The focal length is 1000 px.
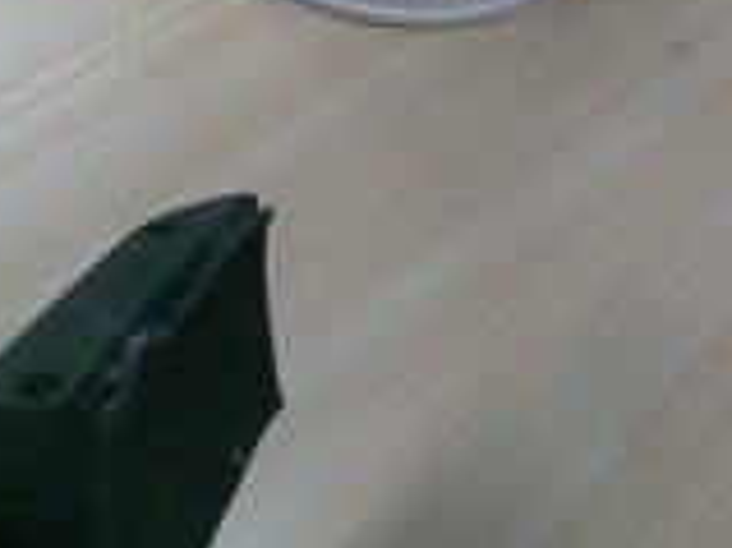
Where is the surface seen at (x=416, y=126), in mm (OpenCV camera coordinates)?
(10, -27, 183)

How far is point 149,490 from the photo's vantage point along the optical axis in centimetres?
7.7

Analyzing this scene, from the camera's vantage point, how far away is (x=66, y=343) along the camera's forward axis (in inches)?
2.96

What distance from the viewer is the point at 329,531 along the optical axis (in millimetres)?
140

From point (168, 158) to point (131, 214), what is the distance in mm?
13

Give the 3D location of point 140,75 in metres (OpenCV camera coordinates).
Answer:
(-0.040, -0.036, 0.187)

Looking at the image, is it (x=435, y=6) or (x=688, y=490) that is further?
(x=435, y=6)

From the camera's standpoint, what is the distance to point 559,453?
147 millimetres

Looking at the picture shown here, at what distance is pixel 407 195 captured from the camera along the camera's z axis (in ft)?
0.572

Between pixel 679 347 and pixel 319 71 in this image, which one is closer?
pixel 679 347

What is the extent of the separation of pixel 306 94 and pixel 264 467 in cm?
7.3

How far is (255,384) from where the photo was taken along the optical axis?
9.8 centimetres

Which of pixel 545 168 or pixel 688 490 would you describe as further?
pixel 545 168

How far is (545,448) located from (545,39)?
9.1 cm

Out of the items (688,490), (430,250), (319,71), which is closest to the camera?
(688,490)

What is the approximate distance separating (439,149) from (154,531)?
0.114 m

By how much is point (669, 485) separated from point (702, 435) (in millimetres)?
10

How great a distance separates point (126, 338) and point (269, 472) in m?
0.072

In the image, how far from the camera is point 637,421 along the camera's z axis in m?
0.150

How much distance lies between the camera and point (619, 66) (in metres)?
0.197

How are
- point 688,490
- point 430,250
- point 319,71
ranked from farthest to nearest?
point 319,71 > point 430,250 > point 688,490

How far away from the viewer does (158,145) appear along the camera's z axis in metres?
0.178

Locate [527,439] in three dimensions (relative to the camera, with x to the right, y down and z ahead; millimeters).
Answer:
(24, 24, 148)
